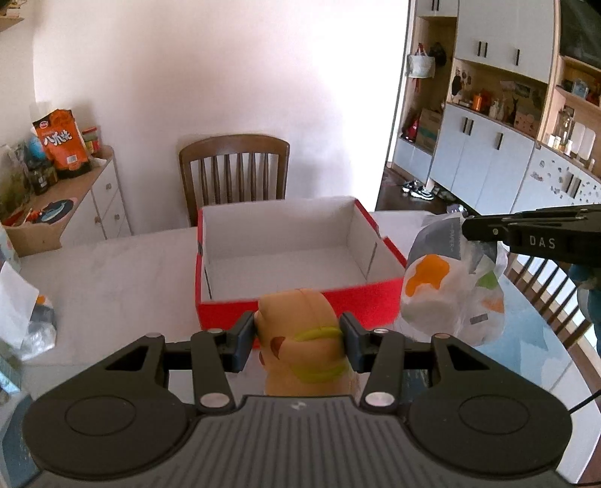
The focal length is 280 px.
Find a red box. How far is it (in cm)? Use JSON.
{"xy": [369, 303], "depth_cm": 35.2}
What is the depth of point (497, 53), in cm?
131.1
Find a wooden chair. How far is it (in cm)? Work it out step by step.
Pixel: (234, 144)
Edge pixels: (182, 185), (288, 164)
Size in pixels = sqrt((288 - 182)^2 + (185 - 164)^2) = 108 px
Physical size ≈ 44.2 cm
Distance from the camera = focal length * physical size / size in pixels = 280 * 44.2 / 108 = 114.6 cm
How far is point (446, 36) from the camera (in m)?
1.940
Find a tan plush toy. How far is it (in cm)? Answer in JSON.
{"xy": [301, 330], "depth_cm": 11.7}
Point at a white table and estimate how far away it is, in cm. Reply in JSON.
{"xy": [113, 270], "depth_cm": 45.1}
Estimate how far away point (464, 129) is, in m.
1.929
